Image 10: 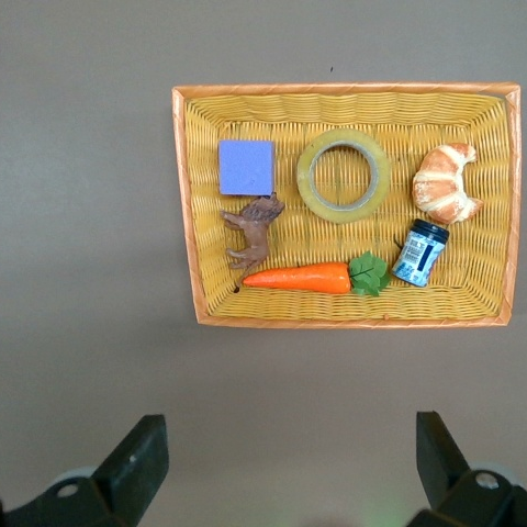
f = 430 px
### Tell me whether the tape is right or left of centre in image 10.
right

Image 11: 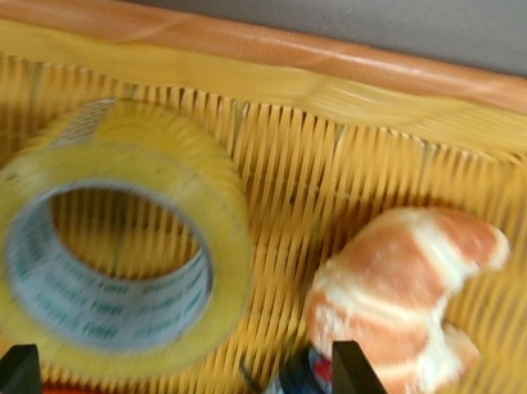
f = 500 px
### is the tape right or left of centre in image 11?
left

